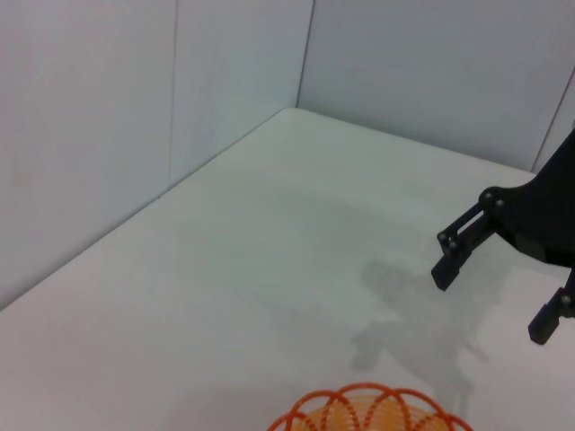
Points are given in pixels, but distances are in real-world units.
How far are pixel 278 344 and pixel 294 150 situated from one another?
379 mm

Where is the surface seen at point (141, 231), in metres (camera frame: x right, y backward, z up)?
(-0.139, -0.547, -0.013)

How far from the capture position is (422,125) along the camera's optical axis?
2.832ft

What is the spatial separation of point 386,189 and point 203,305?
1.103 feet

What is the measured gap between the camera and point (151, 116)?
53.7cm

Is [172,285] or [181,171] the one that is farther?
[181,171]

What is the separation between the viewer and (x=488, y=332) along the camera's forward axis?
49.8 cm

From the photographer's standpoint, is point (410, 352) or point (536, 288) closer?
point (410, 352)

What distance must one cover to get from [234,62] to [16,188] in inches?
13.06

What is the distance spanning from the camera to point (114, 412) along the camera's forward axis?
0.369 m

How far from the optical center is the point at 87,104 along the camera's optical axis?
448mm

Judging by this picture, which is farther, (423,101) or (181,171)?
(423,101)

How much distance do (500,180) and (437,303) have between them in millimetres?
344

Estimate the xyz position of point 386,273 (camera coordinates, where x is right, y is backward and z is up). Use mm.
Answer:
(106, -552, -56)

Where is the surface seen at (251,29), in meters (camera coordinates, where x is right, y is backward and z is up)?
(-0.037, -0.670, 0.230)

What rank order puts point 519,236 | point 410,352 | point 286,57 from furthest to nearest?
point 286,57 > point 410,352 > point 519,236

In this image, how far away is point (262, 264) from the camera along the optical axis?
53.1cm

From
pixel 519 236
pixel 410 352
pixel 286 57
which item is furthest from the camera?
pixel 286 57

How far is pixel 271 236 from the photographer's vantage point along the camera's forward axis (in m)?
0.574

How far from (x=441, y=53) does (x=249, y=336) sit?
1.832 ft

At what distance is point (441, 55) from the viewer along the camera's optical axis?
2.651 feet

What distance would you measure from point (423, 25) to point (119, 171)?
512 millimetres

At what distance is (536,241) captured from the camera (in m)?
0.322
